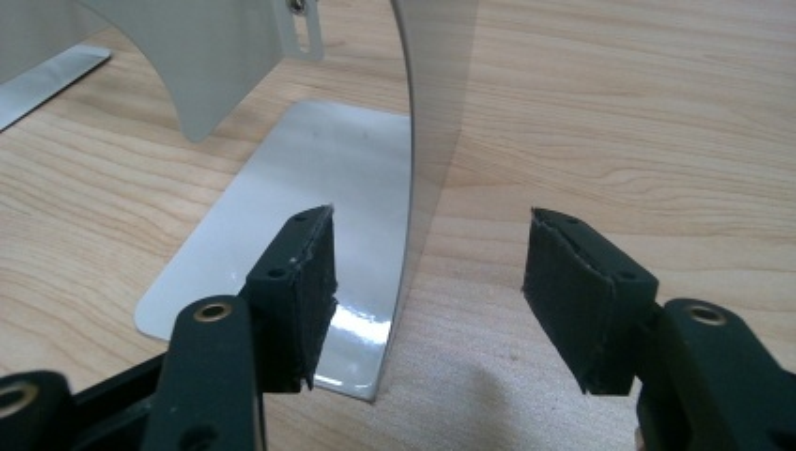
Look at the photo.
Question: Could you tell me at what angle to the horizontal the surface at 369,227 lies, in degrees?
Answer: Approximately 1°

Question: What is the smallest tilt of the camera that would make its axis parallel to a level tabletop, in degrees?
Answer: Approximately 49°

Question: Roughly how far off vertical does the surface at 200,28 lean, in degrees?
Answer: Approximately 14°

